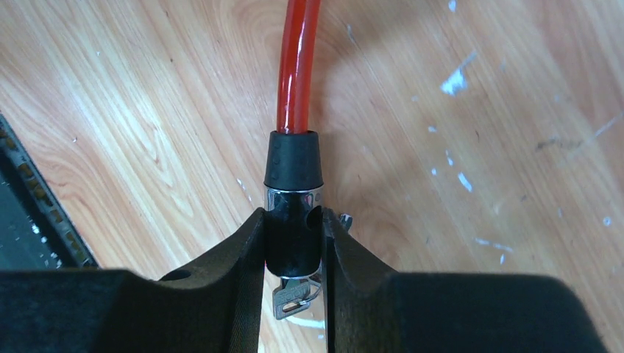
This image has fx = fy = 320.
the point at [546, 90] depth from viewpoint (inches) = 4.7
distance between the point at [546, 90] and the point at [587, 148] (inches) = 1.1
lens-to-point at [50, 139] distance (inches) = 7.3
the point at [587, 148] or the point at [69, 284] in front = point at [69, 284]
